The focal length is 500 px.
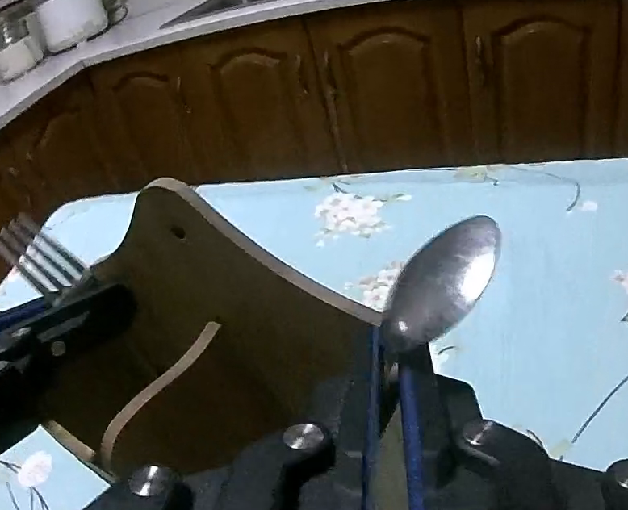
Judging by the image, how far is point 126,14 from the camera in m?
1.714

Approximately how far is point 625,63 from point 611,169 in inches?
28.32

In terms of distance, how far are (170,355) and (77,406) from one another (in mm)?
46

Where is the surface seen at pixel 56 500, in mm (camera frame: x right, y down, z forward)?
(-174, 164, 269)

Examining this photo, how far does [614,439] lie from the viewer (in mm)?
212

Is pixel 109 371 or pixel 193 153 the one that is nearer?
pixel 109 371

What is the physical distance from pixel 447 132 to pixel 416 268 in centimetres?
110.3

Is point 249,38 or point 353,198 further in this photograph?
point 249,38

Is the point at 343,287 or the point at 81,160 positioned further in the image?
the point at 81,160

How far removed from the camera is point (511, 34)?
936 millimetres

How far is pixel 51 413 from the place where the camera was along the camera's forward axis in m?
0.171

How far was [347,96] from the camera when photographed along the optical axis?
1.153m

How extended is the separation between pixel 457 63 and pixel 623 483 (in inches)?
43.21

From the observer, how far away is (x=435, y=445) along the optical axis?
80 millimetres

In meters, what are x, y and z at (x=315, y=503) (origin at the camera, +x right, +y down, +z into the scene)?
(-0.001, 0.040, 0.073)

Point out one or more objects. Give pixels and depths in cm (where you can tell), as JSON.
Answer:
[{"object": "fork", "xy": [39, 261]}, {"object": "steel spoon", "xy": [444, 286]}, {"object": "holder", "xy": [237, 302], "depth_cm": 15.5}]

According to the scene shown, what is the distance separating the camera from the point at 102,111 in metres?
1.386

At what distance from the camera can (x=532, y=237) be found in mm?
342
